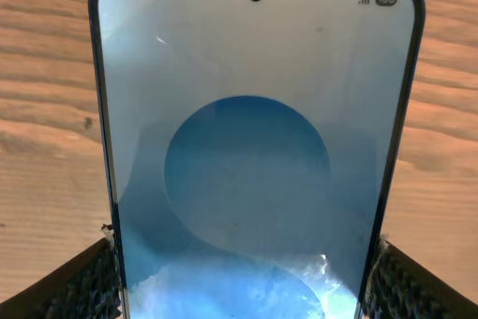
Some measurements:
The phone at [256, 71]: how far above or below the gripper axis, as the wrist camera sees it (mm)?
up by 57

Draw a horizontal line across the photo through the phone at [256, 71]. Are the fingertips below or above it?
below

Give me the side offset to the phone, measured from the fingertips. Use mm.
right by 3

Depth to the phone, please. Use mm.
72

